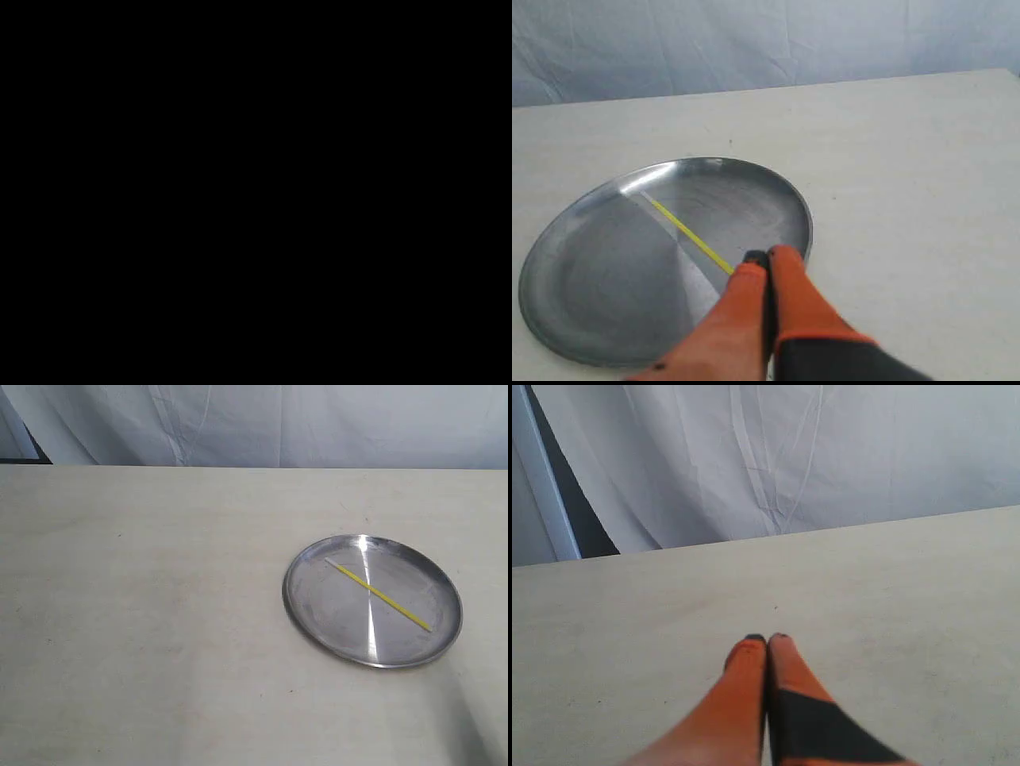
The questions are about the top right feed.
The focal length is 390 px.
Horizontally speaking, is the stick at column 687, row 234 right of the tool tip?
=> no
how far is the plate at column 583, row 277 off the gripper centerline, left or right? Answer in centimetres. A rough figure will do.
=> 16 cm left
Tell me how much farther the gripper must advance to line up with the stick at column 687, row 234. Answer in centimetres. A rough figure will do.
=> roughly 24 cm
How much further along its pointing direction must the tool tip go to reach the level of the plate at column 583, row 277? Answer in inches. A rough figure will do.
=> roughly 8 in
